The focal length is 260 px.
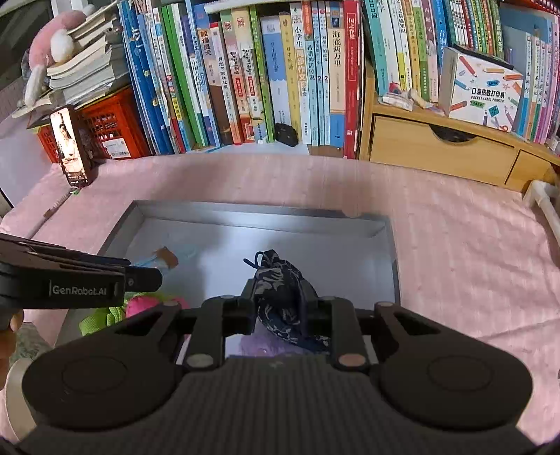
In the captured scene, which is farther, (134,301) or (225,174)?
(225,174)

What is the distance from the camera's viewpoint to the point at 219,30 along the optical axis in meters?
0.287

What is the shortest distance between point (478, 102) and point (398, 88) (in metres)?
0.122

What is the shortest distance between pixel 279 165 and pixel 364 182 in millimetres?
122

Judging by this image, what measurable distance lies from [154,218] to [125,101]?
0.222 meters

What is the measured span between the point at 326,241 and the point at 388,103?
0.207m

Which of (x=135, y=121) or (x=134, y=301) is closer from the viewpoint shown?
(x=134, y=301)

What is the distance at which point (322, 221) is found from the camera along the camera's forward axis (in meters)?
0.260

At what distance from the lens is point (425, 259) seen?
9.50 inches

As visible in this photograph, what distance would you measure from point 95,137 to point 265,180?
14.53 inches

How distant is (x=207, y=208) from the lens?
285 millimetres

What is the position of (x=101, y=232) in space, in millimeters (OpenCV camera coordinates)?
(-248, 13, 308)

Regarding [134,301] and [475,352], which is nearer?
[475,352]

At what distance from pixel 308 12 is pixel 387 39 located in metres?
0.115

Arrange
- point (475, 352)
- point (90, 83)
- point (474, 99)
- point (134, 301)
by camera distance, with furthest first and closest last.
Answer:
1. point (90, 83)
2. point (474, 99)
3. point (134, 301)
4. point (475, 352)

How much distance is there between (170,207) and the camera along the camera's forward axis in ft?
0.962

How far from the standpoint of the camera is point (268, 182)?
1.138ft

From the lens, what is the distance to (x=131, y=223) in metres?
0.289

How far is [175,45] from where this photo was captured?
0.303 metres

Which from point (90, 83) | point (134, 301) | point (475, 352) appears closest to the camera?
point (475, 352)

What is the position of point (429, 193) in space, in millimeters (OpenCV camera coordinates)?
(203, -41, 305)

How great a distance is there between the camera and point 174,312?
8.1 cm

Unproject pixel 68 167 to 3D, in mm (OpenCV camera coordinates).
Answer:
(-414, -110, 387)
